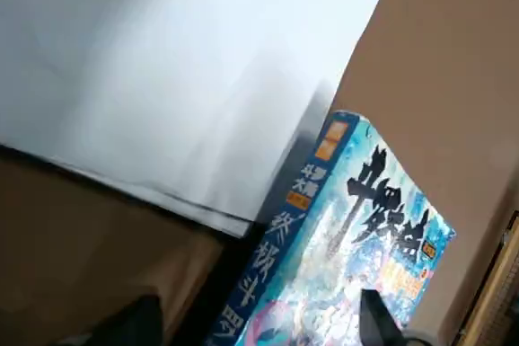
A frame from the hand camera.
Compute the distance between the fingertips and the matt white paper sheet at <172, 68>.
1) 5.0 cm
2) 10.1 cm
2
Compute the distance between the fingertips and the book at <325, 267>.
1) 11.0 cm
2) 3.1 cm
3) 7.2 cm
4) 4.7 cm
2
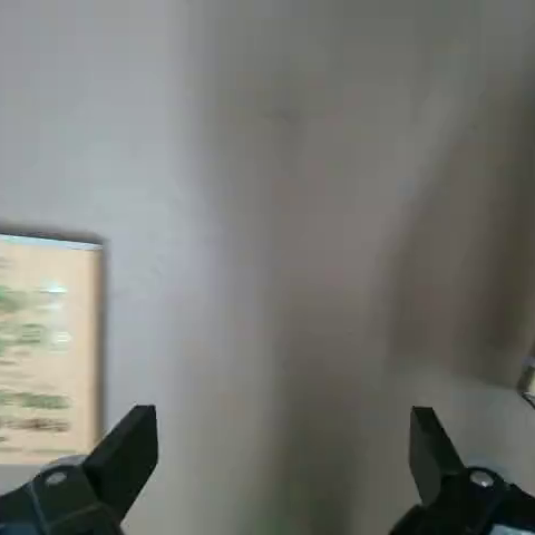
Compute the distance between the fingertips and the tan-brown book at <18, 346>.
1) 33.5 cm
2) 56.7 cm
1
